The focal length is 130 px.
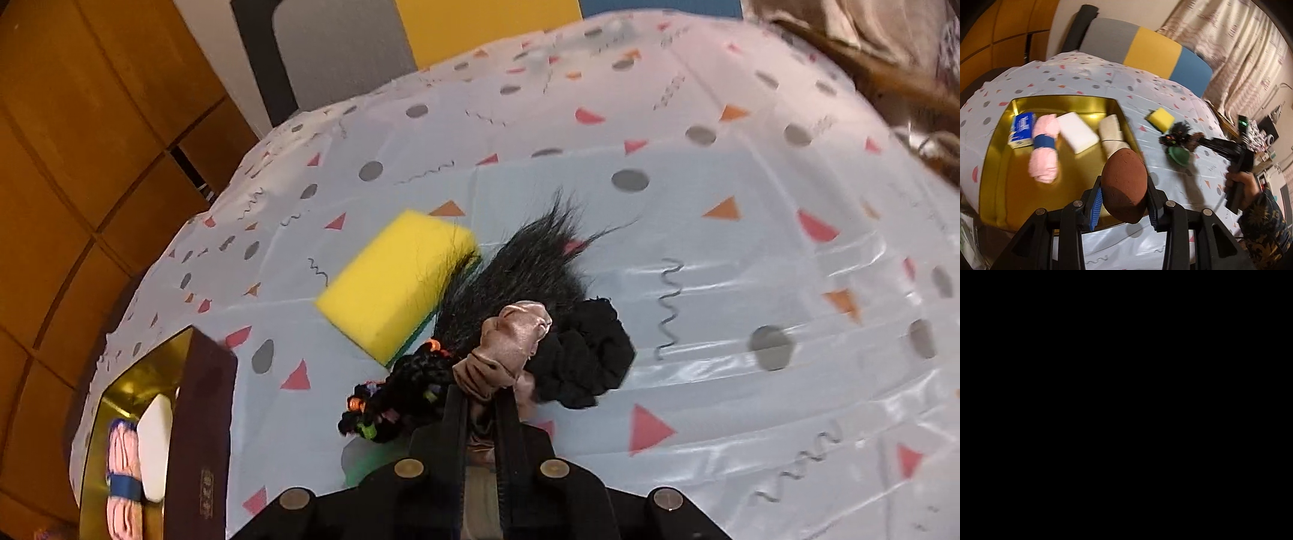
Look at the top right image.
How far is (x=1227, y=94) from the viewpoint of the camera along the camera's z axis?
0.904m

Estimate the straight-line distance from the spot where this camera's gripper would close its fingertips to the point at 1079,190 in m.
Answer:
0.110

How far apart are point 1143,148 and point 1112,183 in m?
0.226

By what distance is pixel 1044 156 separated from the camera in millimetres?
170

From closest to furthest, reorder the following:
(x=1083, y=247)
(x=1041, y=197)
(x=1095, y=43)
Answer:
(x=1083, y=247)
(x=1041, y=197)
(x=1095, y=43)

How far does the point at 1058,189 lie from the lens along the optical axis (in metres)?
0.188

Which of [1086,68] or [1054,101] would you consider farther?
[1086,68]

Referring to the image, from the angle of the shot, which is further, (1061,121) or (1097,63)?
(1097,63)

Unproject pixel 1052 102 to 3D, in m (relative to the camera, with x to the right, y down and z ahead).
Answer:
(-0.172, -0.103, 0.265)

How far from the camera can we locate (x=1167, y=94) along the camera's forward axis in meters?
0.671

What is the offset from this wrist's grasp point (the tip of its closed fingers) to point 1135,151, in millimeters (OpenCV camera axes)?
(22, -23, 107)

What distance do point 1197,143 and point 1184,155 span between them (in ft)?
0.197

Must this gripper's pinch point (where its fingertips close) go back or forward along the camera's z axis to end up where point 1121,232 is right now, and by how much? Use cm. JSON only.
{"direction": "forward", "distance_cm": 4.3}

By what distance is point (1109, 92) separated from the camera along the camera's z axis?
0.427 m

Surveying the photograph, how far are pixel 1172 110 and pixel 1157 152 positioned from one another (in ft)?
1.089

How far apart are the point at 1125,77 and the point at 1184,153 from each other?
1.530 feet

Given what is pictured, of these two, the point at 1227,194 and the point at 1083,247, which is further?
the point at 1227,194

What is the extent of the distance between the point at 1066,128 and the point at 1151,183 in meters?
0.205

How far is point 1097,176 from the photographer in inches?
8.97

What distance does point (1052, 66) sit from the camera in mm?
436

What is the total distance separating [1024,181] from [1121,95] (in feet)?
1.337

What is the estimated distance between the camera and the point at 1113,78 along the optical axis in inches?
21.00

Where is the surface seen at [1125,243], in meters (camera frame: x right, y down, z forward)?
(0.004, 0.160, 0.164)

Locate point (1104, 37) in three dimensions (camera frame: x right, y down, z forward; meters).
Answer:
(-0.150, -0.816, 0.707)

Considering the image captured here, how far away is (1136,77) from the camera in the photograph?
63.0cm

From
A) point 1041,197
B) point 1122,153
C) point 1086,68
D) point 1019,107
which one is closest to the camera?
point 1122,153

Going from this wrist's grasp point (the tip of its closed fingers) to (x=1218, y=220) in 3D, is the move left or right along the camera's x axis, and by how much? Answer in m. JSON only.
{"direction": "right", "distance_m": 0.057}
